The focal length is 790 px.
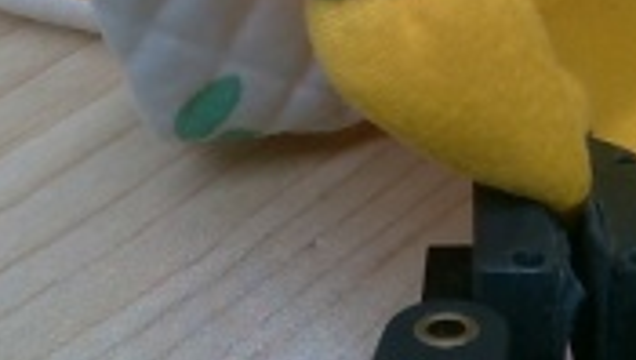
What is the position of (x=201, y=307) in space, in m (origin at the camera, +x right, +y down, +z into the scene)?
(-0.017, 0.019, 0.126)

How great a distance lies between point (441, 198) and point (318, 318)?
28 mm

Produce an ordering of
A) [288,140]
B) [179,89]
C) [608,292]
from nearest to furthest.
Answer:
[608,292] < [179,89] < [288,140]

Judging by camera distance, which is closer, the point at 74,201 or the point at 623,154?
the point at 623,154

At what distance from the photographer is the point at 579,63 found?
0.277ft

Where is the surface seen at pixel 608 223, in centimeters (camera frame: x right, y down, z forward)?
(3.0, 0.5, 7.8)

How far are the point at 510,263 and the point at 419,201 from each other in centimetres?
5.5

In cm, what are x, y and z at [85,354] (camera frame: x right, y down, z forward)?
(-3.3, 2.5, 12.5)

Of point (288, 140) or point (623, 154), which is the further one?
point (288, 140)

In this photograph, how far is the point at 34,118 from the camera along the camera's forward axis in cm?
14.3

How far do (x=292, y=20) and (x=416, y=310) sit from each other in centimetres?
5.1

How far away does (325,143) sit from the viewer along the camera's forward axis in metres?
0.14

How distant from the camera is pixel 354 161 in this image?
134 mm

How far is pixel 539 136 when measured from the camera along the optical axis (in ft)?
0.26

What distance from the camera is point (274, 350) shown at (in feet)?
0.40

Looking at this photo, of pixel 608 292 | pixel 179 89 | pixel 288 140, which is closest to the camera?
pixel 608 292

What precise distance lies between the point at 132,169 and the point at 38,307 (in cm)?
2.5

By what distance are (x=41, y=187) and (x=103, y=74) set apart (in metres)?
0.02

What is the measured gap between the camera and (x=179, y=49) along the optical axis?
0.364 feet

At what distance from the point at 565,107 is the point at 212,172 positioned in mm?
70

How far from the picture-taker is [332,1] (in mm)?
71

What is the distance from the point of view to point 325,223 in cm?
13.0
